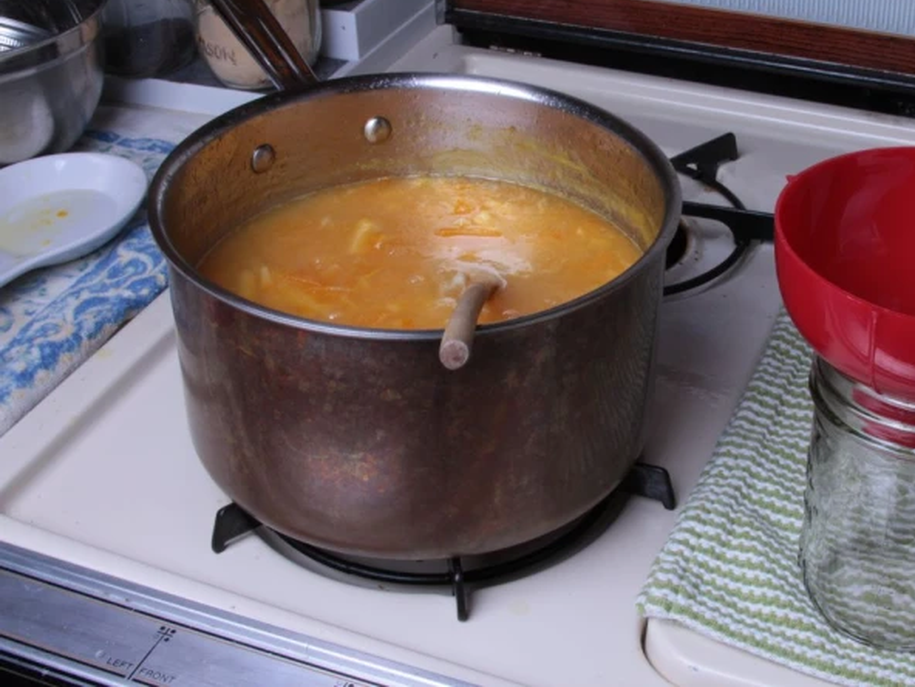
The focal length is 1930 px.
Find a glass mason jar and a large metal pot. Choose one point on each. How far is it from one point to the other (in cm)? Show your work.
Glass mason jar: at (904, 512), depth ≈ 75.4 cm
Large metal pot: at (391, 387), depth ≈ 69.2 cm
Difference across the image ≈ 20.1 cm
Depth difference = 75.4 − 69.2 = 6.2 cm
Distance = √(difference across the image² + depth difference²) = √(20.1² + 6.2²) = 21.0 cm
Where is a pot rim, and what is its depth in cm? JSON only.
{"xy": [411, 82], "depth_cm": 89.8}
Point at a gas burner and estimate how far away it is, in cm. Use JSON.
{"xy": [456, 565], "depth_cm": 76.9}
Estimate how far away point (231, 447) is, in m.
0.745
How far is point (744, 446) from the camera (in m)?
0.833
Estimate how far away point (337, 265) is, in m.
0.875
